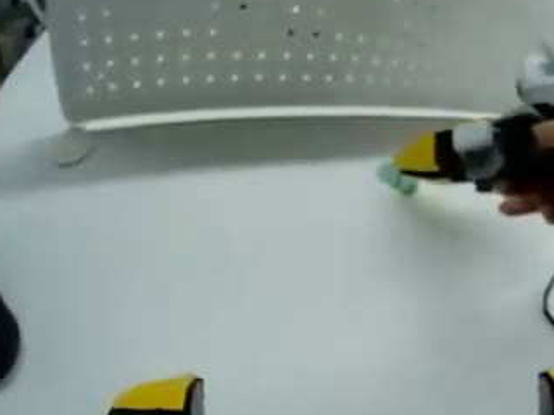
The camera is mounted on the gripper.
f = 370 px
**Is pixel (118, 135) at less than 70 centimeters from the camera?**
yes

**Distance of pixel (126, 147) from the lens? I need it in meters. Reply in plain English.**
The camera is separated from pixel (126, 147) by 0.351 meters.

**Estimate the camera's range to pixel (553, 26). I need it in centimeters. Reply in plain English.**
Relative to the camera, pixel (553, 26) sits at a depth of 36.1 centimeters.

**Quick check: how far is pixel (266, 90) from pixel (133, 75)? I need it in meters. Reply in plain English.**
Pixel (266, 90) and pixel (133, 75) are 0.143 meters apart.

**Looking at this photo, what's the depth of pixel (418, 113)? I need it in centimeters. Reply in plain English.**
In camera coordinates, pixel (418, 113) has a depth of 44.8 centimeters.

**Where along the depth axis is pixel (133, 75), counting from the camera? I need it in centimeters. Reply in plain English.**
Pixel (133, 75) has a depth from the camera of 33.0 centimeters.

